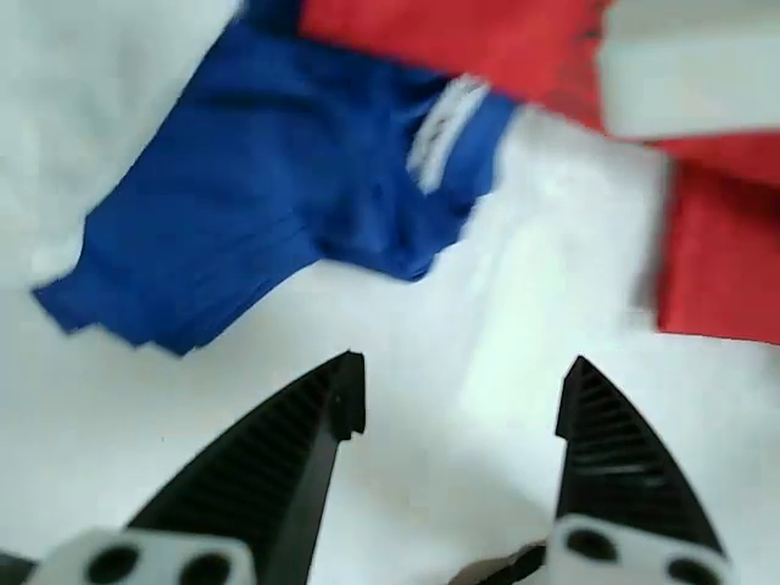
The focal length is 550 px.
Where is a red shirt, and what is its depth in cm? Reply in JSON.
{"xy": [719, 244], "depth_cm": 20.0}
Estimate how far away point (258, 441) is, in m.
0.10
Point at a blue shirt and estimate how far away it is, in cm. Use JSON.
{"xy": [256, 195], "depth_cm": 18.4}
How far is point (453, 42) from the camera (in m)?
0.17
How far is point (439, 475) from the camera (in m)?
0.25
